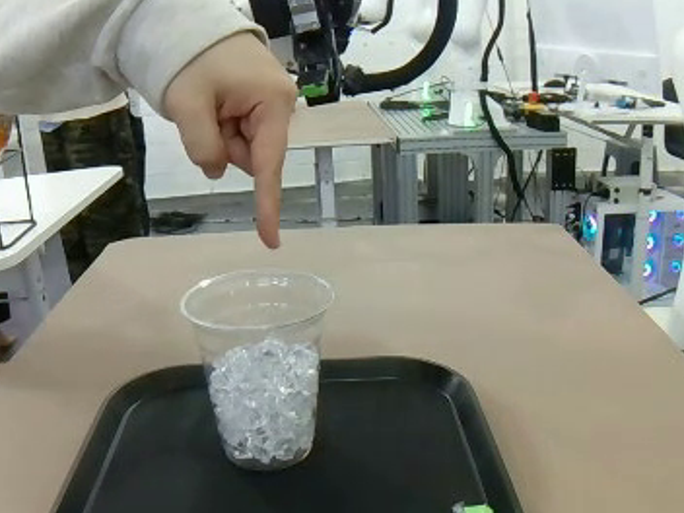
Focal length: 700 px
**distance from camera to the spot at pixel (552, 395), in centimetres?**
50.2 centimetres

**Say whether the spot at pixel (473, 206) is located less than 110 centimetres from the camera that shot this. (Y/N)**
N

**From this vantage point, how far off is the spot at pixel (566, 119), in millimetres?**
2574 millimetres

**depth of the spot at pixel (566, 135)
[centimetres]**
260.8 centimetres

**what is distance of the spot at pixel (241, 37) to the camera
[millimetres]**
421 millimetres

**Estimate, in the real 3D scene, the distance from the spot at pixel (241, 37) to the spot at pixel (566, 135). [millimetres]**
2400 millimetres

